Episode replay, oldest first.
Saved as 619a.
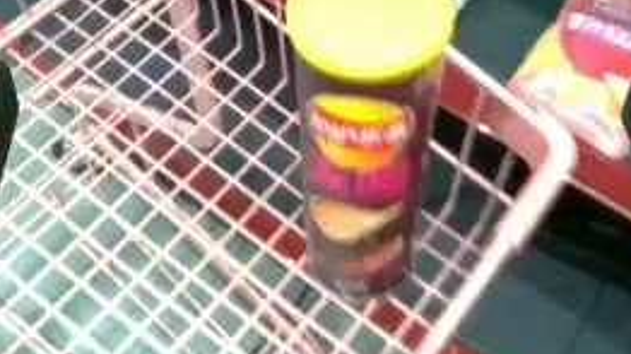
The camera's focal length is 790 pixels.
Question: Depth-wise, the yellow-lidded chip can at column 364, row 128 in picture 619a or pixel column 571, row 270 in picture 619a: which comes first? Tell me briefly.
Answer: The nearer one is the yellow-lidded chip can at column 364, row 128 in picture 619a.

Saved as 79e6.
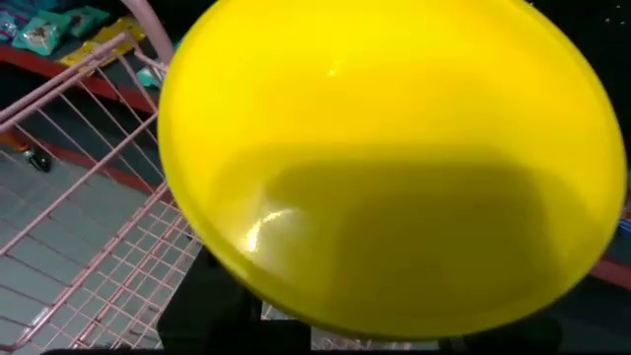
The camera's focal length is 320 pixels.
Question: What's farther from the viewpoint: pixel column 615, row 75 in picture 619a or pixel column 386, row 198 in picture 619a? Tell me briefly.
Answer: Pixel column 615, row 75 in picture 619a is further away.

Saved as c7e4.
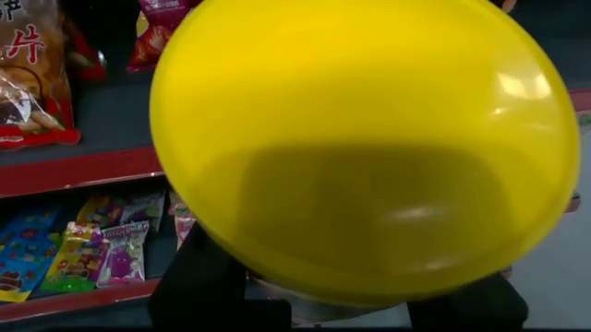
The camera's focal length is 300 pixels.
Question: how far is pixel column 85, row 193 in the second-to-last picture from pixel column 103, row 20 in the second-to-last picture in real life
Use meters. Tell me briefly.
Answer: Roughly 0.601 metres.

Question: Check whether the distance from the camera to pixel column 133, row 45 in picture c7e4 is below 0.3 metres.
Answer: No.

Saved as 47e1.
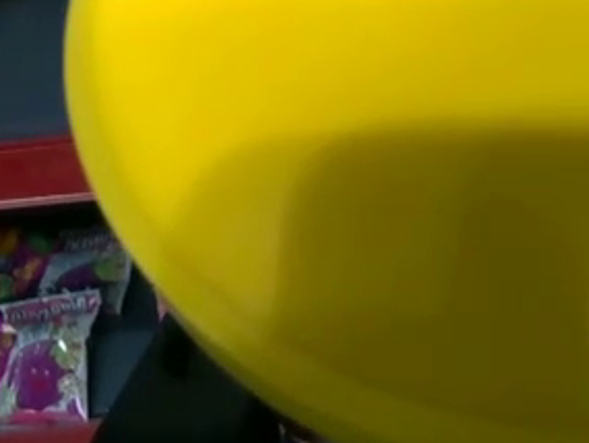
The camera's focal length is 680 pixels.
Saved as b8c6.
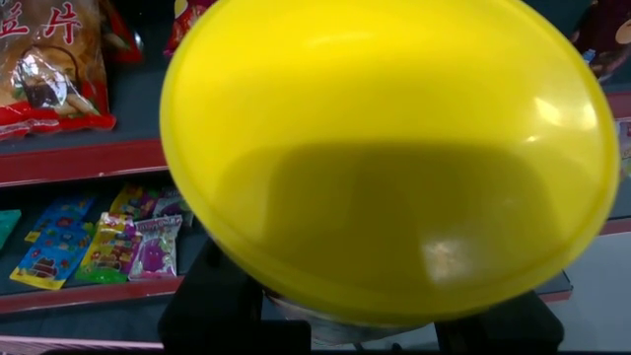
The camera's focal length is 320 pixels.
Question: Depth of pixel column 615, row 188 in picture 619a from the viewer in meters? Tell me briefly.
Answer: Roughly 0.664 metres.

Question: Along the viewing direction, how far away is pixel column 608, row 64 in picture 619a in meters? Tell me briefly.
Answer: Roughly 0.675 metres from the viewpoint.

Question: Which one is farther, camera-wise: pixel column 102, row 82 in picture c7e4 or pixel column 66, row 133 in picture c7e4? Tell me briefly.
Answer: The farther one is pixel column 102, row 82 in picture c7e4.

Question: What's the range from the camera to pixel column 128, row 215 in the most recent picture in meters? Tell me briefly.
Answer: It's 0.761 metres away.

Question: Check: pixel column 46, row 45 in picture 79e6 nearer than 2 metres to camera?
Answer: Yes.

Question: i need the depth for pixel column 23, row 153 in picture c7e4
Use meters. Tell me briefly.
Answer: Looks like 0.364 metres.

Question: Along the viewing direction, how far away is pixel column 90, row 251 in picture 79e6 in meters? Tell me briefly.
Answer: The camera is 1.019 metres from pixel column 90, row 251 in picture 79e6.

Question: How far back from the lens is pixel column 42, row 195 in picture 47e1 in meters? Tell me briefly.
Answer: The camera is 0.399 metres from pixel column 42, row 195 in picture 47e1.

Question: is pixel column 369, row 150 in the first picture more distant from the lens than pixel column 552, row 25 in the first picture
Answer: No.

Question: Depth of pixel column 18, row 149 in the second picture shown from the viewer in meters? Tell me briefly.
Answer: About 1.136 metres from the camera.

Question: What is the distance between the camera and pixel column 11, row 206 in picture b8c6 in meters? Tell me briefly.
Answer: Roughly 0.785 metres from the viewpoint.

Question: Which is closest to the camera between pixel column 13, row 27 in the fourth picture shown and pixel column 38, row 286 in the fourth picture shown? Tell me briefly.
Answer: Pixel column 13, row 27 in the fourth picture shown is nearer.

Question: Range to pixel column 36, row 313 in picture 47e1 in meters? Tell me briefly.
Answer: I'd say 0.777 metres.

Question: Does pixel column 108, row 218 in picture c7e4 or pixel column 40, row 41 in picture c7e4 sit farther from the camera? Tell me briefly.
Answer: Pixel column 108, row 218 in picture c7e4.

